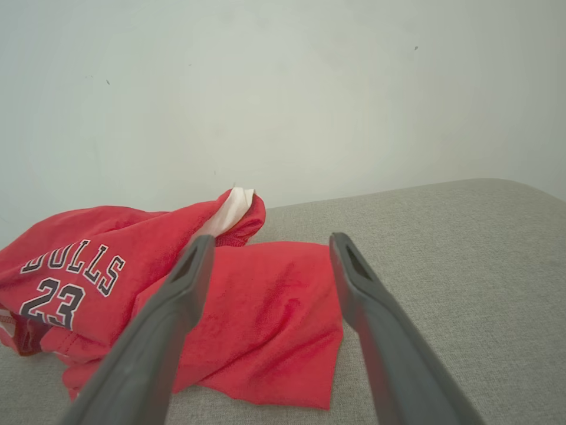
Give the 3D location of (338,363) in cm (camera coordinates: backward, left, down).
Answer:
(-20.0, -4.0, 11.0)

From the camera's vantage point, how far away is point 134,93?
563 millimetres

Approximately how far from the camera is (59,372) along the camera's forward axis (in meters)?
0.229

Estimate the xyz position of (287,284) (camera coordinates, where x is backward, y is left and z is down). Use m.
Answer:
(-0.213, -0.003, 0.055)

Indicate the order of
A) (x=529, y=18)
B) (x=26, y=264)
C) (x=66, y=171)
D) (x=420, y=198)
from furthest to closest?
(x=66, y=171), (x=529, y=18), (x=420, y=198), (x=26, y=264)

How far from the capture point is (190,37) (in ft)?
1.725

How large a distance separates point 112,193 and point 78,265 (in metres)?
0.521

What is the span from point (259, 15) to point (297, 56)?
9.2 cm

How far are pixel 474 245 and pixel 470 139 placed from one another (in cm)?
37.0

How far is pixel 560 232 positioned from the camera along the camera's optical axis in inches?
11.49

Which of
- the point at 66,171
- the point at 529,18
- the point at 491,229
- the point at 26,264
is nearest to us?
the point at 26,264

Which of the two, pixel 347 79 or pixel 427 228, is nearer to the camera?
pixel 427 228

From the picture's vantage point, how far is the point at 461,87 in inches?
21.07

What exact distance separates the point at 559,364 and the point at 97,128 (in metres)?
0.748

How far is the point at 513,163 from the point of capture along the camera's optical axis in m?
0.580

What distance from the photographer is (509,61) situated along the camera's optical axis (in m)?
0.514

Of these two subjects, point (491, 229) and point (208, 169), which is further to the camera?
point (208, 169)

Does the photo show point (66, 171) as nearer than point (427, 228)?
No

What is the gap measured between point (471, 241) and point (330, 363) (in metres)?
0.212

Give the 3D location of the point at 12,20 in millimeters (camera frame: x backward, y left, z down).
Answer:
(-519, 498, -355)

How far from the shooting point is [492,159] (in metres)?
0.579

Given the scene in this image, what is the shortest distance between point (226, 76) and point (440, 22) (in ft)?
1.256

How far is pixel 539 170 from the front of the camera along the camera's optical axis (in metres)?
0.580
